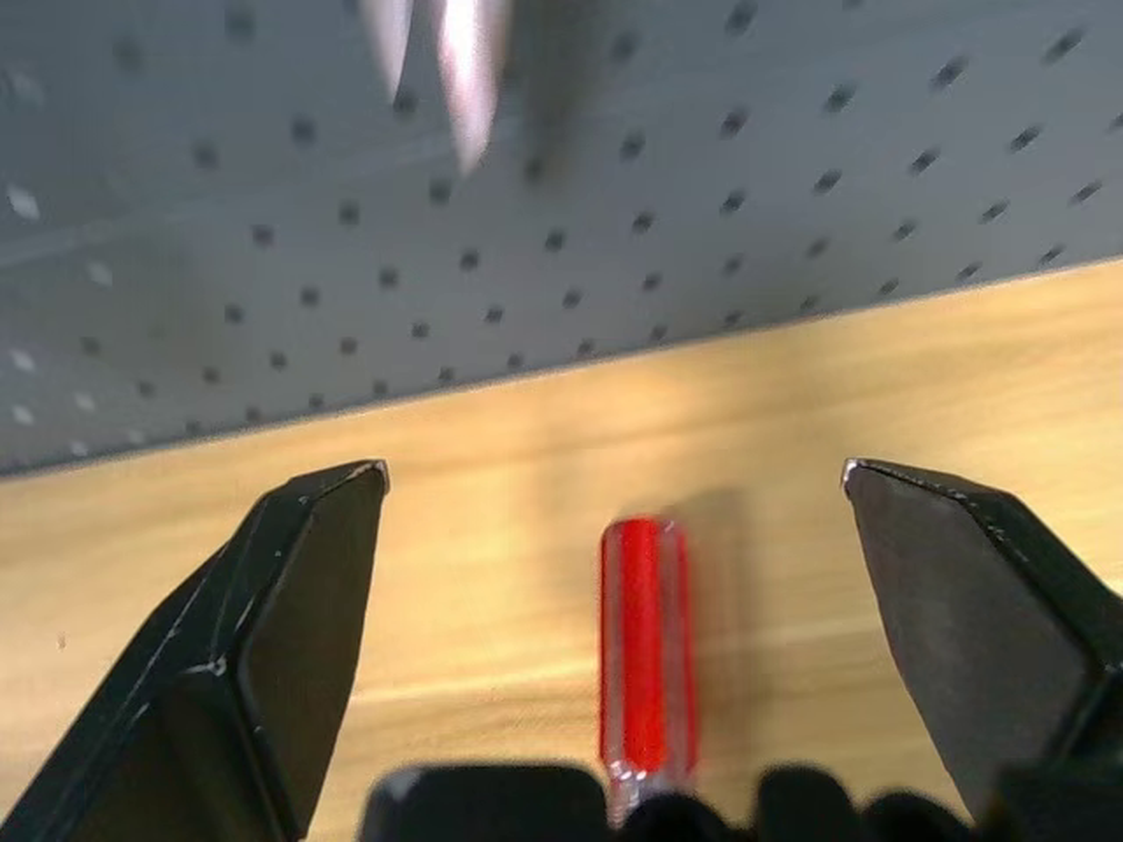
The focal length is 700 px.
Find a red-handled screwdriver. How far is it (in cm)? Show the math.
Position in the image: (646, 642)
Edges: (601, 669), (694, 665)
Span in the image = √((694 − 601)² + (669 − 665)²) = 93 px
Physical span ≈ 2.4 cm
Distance from the camera = focal length × physical span ÷ span in the image = 700 × 2.4 ÷ 93 = 18.1 cm
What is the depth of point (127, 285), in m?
0.185
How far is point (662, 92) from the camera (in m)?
0.146
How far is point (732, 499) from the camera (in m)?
0.200
